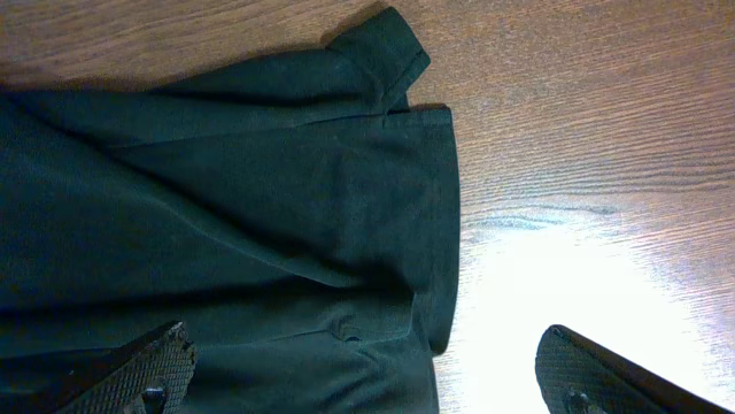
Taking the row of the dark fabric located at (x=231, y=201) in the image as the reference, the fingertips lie below it.
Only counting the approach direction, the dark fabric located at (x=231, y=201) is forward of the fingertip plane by 0.163 m.
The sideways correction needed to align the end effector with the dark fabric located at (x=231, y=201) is 0.093 m to the left.
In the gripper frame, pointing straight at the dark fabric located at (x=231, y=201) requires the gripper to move down.
